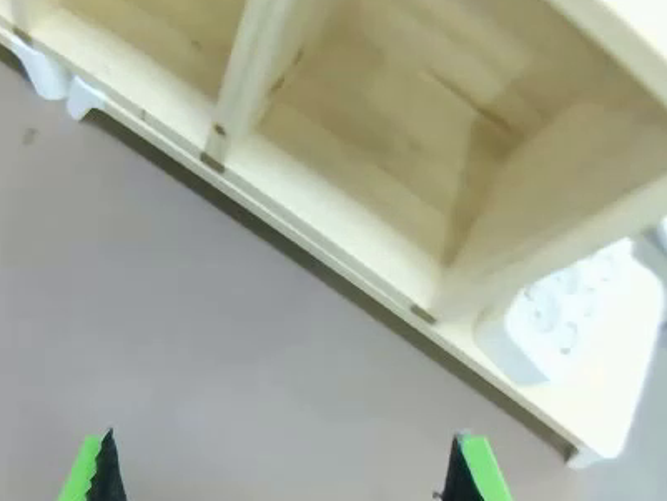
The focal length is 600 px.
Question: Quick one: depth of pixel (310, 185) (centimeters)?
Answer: 43.8

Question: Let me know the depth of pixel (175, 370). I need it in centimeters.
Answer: 43.1

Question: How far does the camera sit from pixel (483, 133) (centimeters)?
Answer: 50.7

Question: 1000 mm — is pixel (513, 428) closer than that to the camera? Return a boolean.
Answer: True

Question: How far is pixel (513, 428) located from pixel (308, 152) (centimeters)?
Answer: 30.0

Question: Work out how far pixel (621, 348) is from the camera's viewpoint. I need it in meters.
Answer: 0.515

